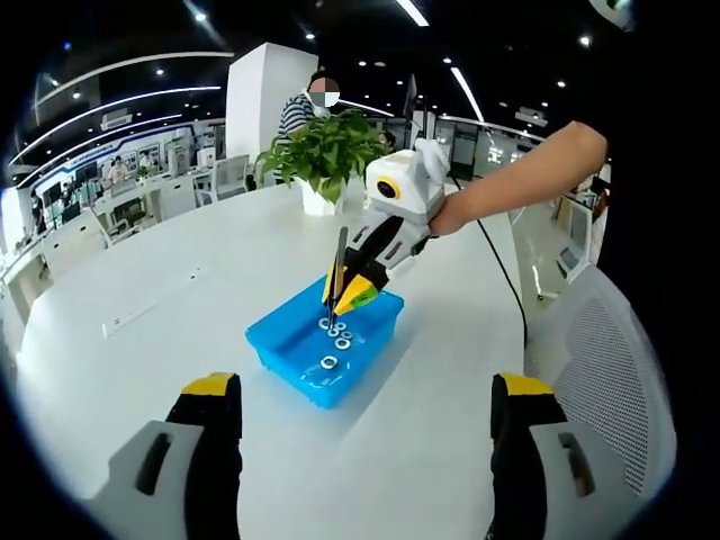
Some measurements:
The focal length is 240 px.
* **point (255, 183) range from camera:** 249 centimeters
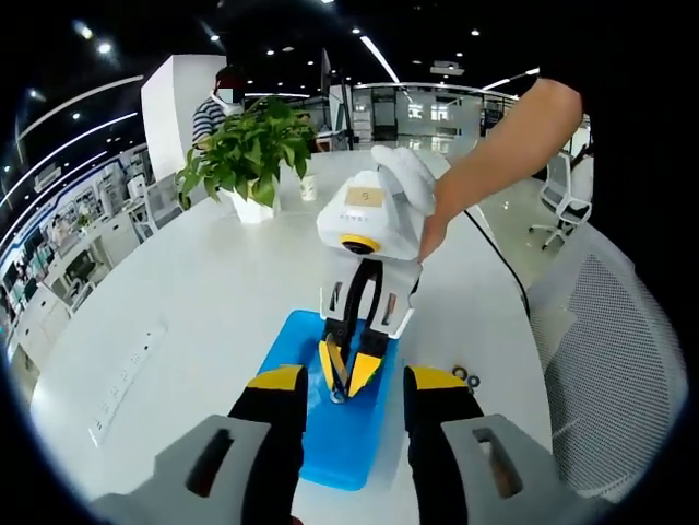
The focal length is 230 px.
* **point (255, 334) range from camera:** 29 centimeters
